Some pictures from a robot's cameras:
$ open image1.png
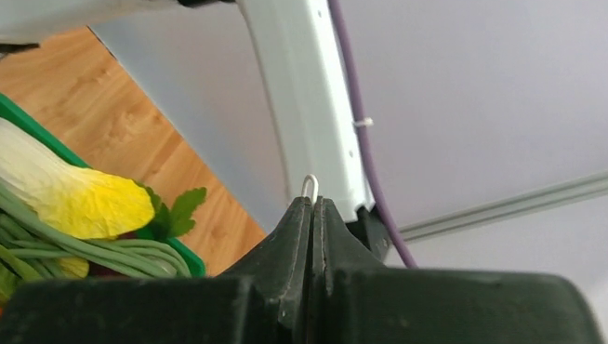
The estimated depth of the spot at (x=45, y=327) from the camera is 3.2 centimetres.
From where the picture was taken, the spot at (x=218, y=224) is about 79.0 centimetres away.
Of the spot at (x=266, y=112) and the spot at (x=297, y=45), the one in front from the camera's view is the spot at (x=297, y=45).
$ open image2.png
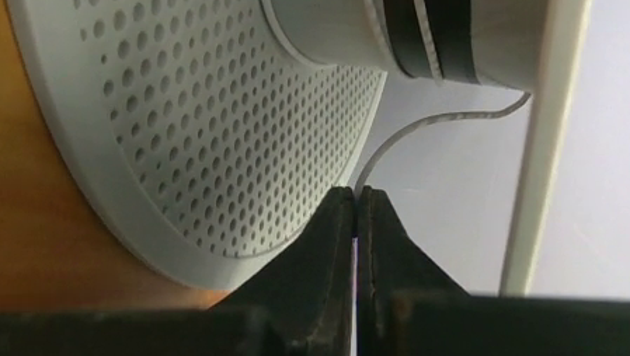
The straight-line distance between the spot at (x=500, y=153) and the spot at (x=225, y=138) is 15.3 centimetres.
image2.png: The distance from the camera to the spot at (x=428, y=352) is 3.3 centimetres.
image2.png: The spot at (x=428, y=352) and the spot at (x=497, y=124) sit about 23.0 centimetres from each other.
